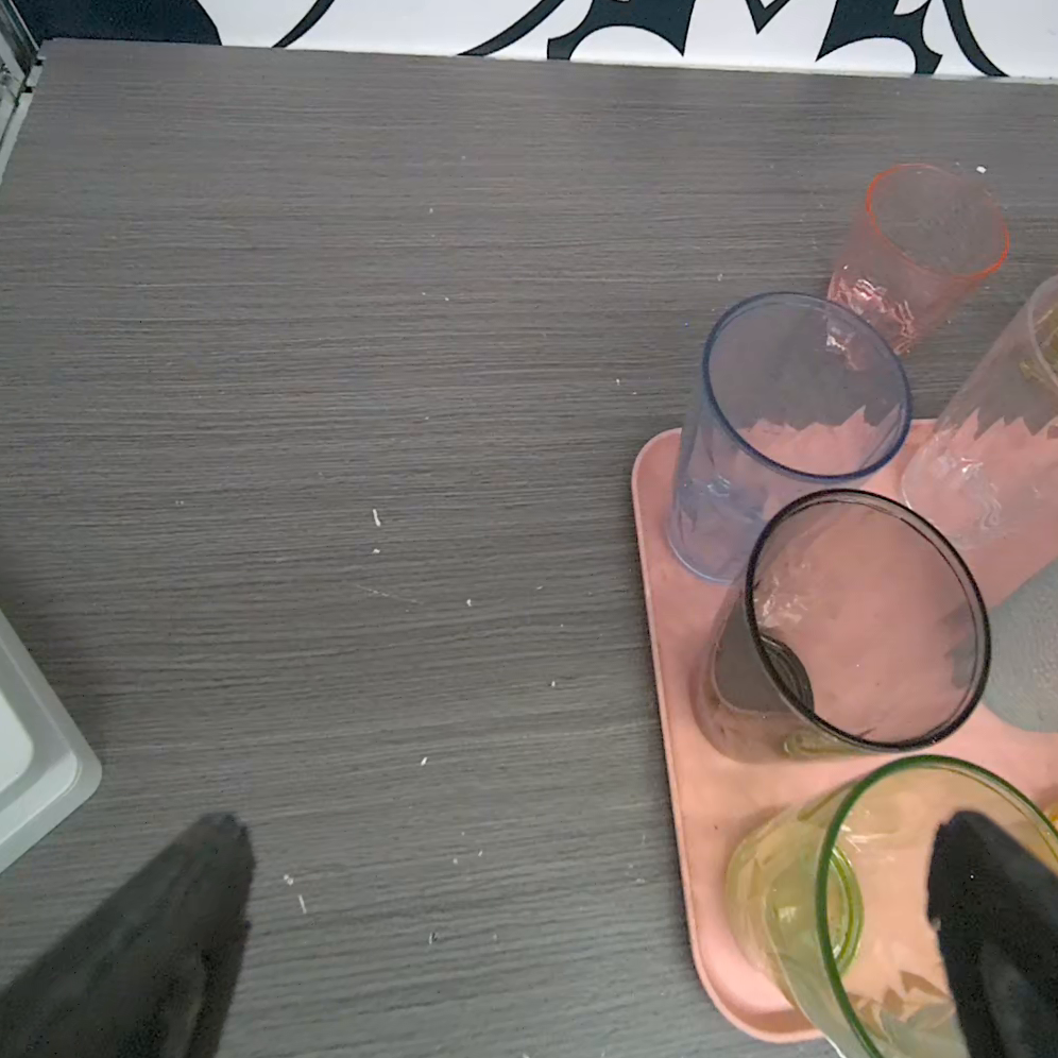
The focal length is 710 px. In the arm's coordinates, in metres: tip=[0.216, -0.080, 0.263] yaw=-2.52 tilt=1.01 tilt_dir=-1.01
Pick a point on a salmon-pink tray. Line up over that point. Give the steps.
Salmon-pink tray: pixel (724, 795)
Where the gripper would land: (519, 900)
Gap right in the image ~ 0.096 m
Gap up in the image ~ 0.040 m
Image right, in the arm's axes = (cos(yaw), sin(yaw)) = (cos(-2.52), sin(-2.52)) = (-0.813, -0.582)
Image up, in the arm's axes = (-sin(yaw), cos(yaw)) = (0.582, -0.813)
Move = gap right * image right + gap up * image up = 0.096 * (-0.813, -0.582) + 0.040 * (0.582, -0.813) = (-0.055, -0.088) m
Goal = tip + move = (0.216, -0.080) + (-0.055, -0.088) = (0.161, -0.168) m
Distance to move = sqrt((-0.055)**2 + (-0.088)**2) = 0.104 m
Lined up to begin with (within 0.02 m)? 0.104 >= 0.02, so no
